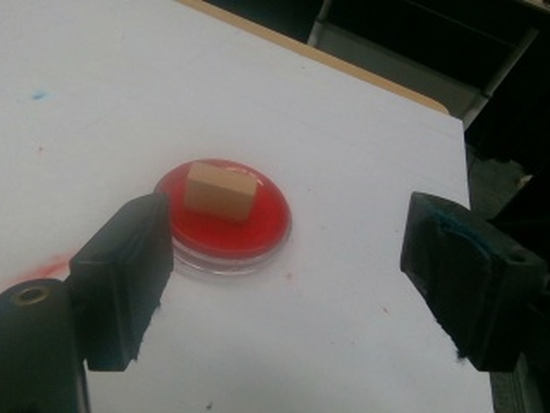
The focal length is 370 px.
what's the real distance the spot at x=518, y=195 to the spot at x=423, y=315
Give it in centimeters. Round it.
roughly 136 centimetres
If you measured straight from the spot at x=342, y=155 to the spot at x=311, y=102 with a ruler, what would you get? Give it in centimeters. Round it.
About 8 centimetres.
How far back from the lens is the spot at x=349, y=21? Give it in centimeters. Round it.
It's roughly 153 centimetres from the lens.
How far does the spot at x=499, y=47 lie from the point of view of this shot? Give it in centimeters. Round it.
The camera is 140 centimetres from the spot at x=499, y=47.
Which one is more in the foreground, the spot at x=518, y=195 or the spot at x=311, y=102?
The spot at x=311, y=102 is in front.
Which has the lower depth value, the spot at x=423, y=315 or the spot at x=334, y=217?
I'd say the spot at x=423, y=315.
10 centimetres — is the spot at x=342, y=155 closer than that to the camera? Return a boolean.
false
